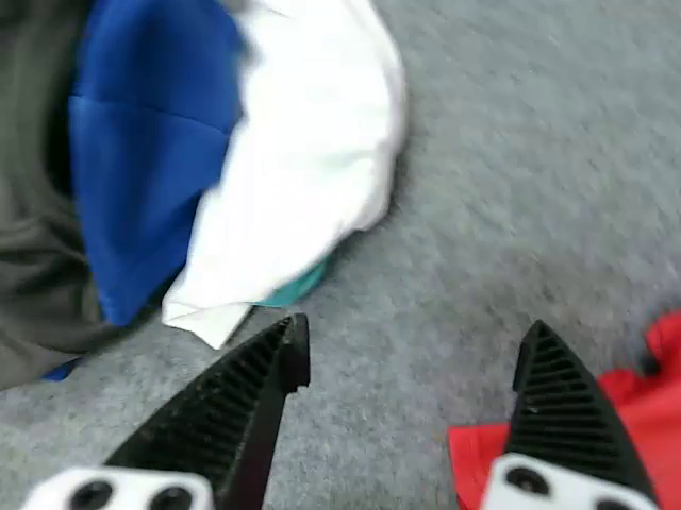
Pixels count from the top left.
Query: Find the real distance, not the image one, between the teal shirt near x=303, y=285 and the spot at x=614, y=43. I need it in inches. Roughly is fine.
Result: Around 11 in.
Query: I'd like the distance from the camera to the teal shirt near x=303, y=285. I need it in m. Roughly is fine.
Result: Around 0.28 m.
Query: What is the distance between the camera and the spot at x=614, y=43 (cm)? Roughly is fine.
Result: Around 34 cm.
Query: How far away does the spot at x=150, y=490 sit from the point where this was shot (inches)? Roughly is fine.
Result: Around 3 in.
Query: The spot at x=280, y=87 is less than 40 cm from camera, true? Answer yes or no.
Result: Yes.
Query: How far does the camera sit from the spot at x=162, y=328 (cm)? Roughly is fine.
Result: Around 28 cm.
